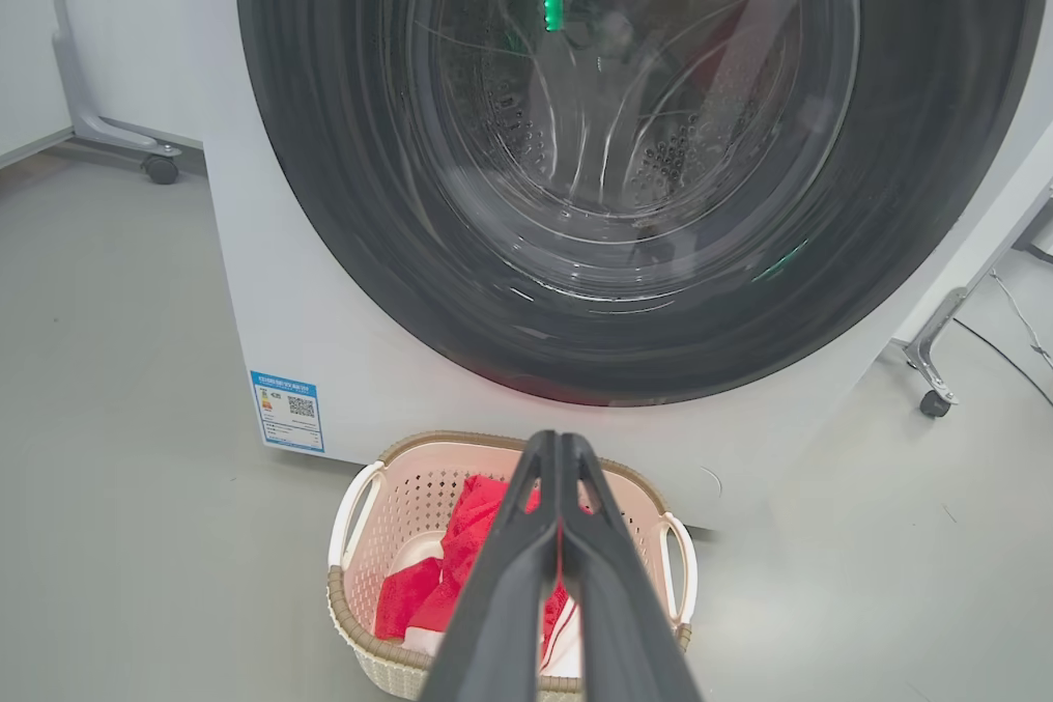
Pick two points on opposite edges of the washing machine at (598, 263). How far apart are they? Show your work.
Physical span ≈ 55.0 cm
Edge pixels: (225, 263), (920, 263)
Span in the image = 920 - 225 = 695 px
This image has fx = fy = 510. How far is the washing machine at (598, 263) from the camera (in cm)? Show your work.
Distance from the camera = focal length × physical span / span in the image = 510 × 55.0 / 695 = 40.4 cm
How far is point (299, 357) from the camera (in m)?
0.490
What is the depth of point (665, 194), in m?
0.395
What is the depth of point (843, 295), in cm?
36.9
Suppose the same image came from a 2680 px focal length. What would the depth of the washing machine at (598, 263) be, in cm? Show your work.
Distance from the camera = focal length × physical span / span in the image = 2680 × 55.0 / 695 = 212.1 cm
